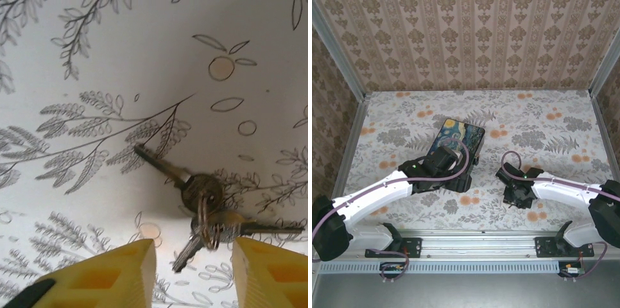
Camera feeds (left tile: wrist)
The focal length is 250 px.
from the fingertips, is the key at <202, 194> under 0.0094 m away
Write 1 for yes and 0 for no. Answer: 0
